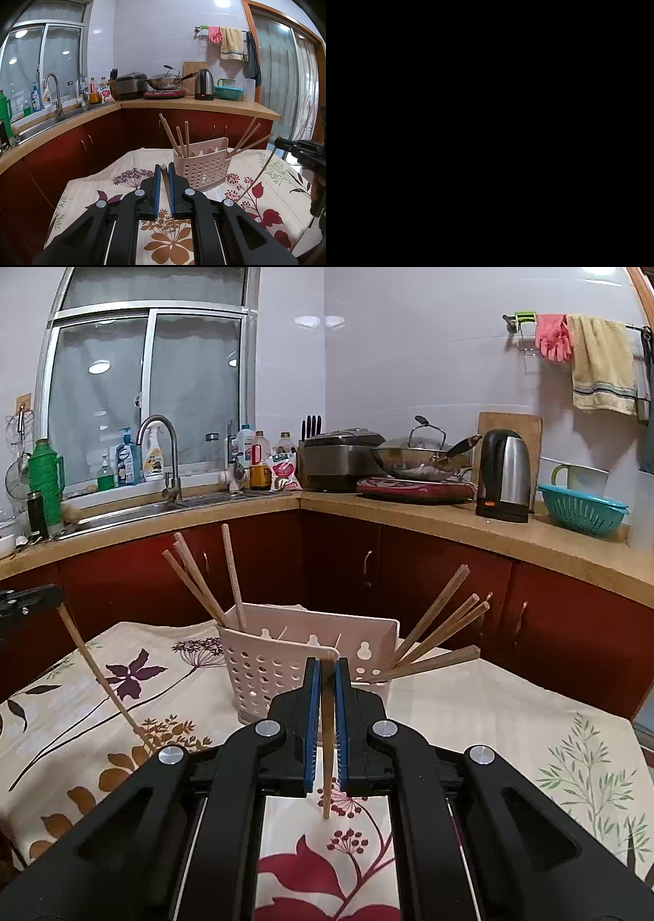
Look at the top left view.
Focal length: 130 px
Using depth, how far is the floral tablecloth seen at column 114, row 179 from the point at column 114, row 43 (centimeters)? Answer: Going straight from the floral tablecloth seen at column 114, row 179 to the point at column 114, row 43 covers 175.2 cm.
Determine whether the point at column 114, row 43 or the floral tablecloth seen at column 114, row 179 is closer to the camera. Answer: Comparing how far the point at column 114, row 43 and the floral tablecloth seen at column 114, row 179 are from the camera, the nearer is the floral tablecloth seen at column 114, row 179.
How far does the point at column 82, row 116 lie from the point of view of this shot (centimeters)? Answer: The distance between the lens and the point at column 82, row 116 is 62.0 cm.
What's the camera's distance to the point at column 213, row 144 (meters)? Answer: From the viewpoint of this photo, the point at column 213, row 144 is 0.375 m away.
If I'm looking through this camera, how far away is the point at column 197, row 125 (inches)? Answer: In camera coordinates, the point at column 197, row 125 has a depth of 30.0 in.
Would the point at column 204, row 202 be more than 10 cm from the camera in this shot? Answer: no
